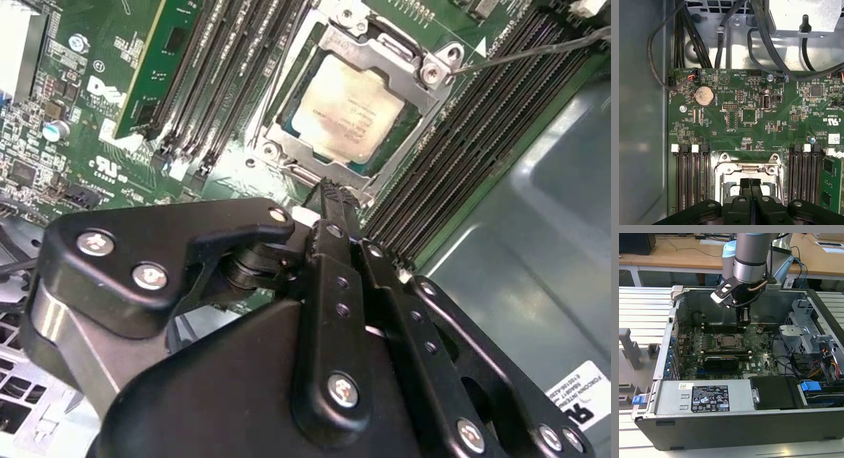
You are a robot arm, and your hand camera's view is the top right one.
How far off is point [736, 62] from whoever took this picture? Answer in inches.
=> 8.5
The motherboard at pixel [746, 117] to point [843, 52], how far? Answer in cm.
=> 14.0
